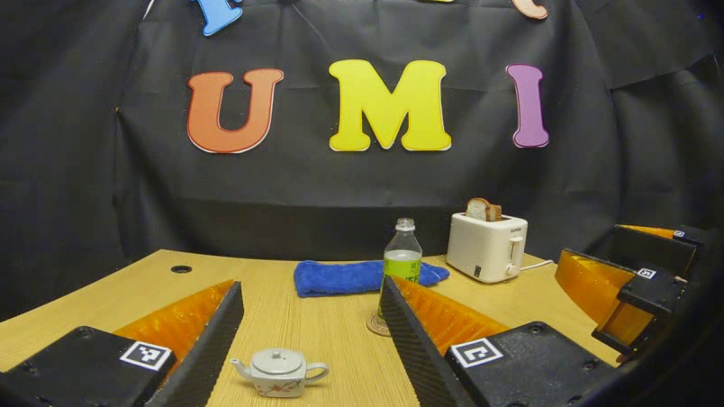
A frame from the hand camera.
* **pixel (450,246) camera distance:** 0.728 m
* **distance between pixel (450,246) and pixel (313,312):** 0.405 m
* **pixel (313,312) camera range:** 0.492 m
* **camera range to pixel (475,239):** 0.614 m
* **pixel (94,39) observed depth:** 0.451 m
